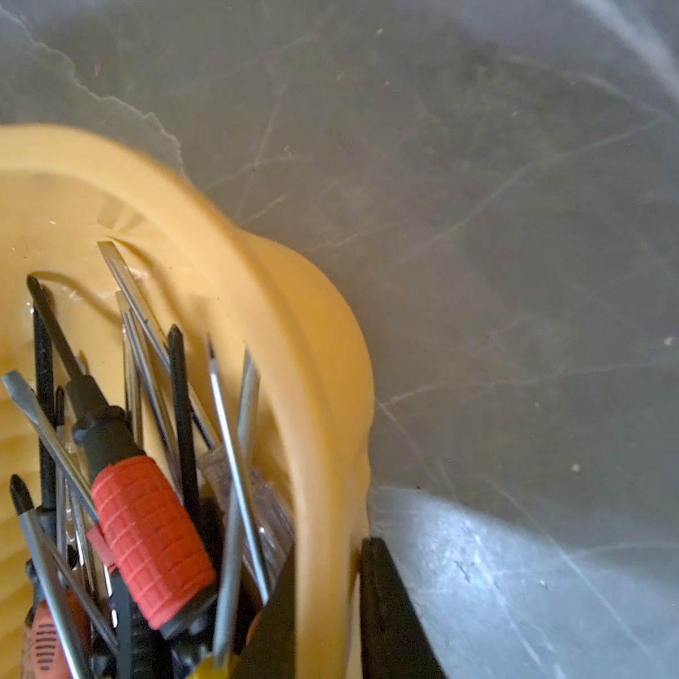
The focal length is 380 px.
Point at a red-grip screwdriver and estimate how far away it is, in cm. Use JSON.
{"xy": [146, 527], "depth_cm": 11.0}
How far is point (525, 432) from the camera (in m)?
0.100
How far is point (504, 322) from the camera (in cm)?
9.8
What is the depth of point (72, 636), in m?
0.130
